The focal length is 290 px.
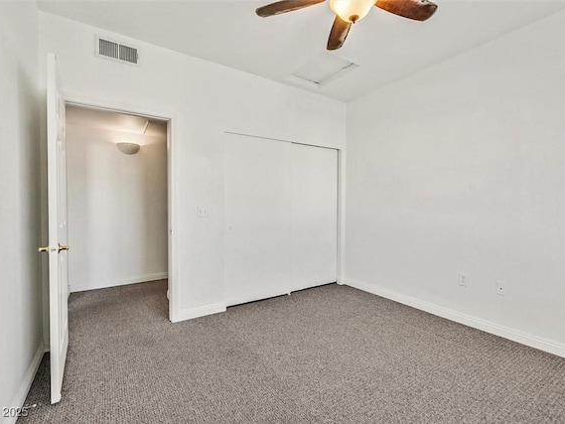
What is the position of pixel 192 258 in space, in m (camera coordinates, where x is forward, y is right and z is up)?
(2.96, -0.91, -0.47)

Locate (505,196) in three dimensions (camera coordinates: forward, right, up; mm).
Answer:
(2492, 1959, 139)

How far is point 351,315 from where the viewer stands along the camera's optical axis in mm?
2995

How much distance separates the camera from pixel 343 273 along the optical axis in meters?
4.14

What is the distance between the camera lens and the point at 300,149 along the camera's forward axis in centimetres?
381

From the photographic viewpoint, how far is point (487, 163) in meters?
2.62

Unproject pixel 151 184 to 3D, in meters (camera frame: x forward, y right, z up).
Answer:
(4.48, -1.99, 0.42)

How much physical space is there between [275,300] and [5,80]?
2.94m

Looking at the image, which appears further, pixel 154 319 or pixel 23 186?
pixel 154 319

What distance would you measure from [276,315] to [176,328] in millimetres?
971

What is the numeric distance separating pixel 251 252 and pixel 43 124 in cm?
219

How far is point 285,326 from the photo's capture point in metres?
2.74

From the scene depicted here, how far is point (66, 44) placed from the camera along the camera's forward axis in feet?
7.75

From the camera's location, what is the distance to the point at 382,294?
358 centimetres

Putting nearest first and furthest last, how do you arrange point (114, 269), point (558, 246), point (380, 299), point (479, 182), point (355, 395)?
point (355, 395), point (558, 246), point (479, 182), point (380, 299), point (114, 269)

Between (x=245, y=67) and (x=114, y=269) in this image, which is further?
(x=114, y=269)

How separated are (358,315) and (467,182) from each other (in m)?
1.71

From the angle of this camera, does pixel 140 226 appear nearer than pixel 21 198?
No

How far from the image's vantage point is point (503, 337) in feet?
8.15

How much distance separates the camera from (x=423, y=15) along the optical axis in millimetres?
1842

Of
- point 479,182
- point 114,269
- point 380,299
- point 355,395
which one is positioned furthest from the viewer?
point 114,269

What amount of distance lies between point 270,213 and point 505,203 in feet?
7.68

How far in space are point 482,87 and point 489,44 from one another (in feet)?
1.22
